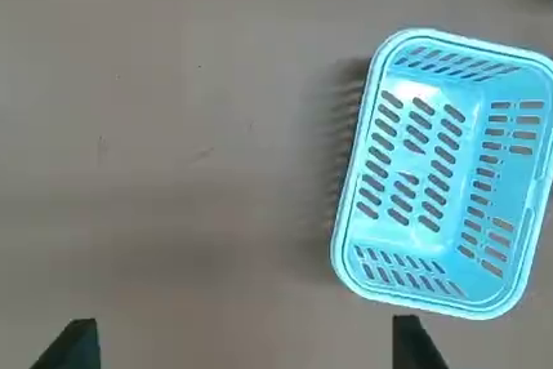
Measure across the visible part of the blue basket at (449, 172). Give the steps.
Real span ≈ 24.2 cm
Opposite edges: (339, 150), (548, 197)
Span in pixels = sqrt((548 - 339)^2 + (197 - 150)^2) = 214 px
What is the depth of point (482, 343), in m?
0.654
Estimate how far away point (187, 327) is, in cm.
65.0
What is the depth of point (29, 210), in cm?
63.8
